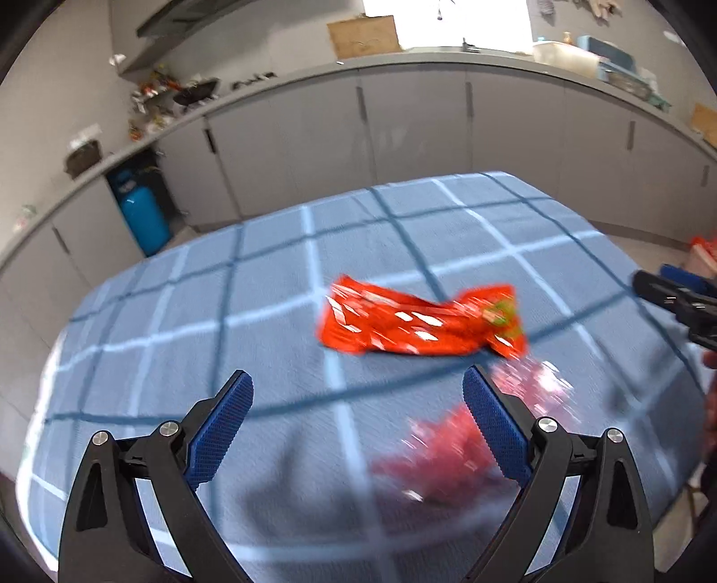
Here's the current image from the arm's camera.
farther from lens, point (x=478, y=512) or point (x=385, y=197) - point (x=385, y=197)
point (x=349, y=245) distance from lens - 30.8 cm
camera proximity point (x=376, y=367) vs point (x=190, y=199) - point (x=376, y=367)
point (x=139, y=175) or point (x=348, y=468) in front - point (x=348, y=468)
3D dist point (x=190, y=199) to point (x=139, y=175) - 43.0 cm
